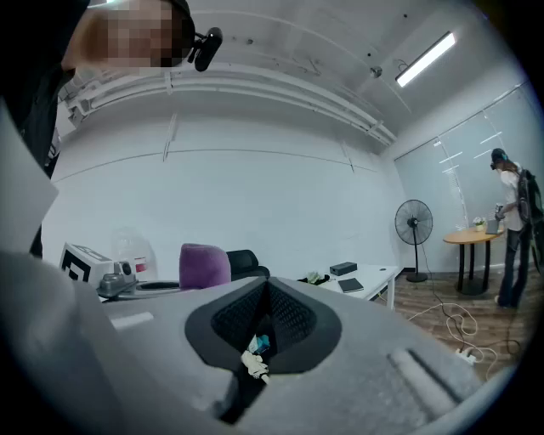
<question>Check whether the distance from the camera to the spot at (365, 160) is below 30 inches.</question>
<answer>no</answer>
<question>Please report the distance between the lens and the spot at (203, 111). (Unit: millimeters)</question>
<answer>1201 millimeters</answer>
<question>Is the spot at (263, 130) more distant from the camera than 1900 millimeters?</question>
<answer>no</answer>
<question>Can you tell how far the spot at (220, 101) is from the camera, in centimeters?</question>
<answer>130.1 centimeters</answer>
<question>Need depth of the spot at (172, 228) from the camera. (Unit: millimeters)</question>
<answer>904 millimeters</answer>
